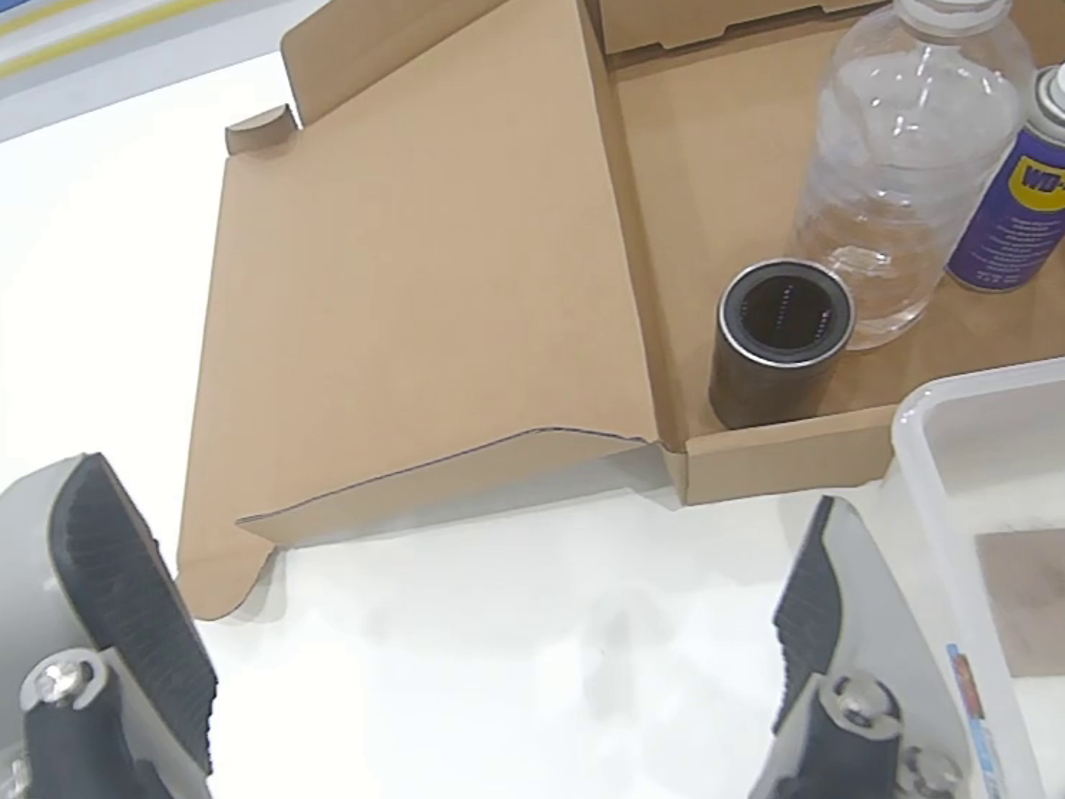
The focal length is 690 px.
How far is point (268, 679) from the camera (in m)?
0.35
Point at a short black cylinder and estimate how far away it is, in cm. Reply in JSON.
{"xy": [786, 316], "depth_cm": 28.4}
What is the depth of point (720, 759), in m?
0.28
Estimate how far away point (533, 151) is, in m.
0.35
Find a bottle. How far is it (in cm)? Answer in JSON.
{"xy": [925, 85], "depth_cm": 20.4}
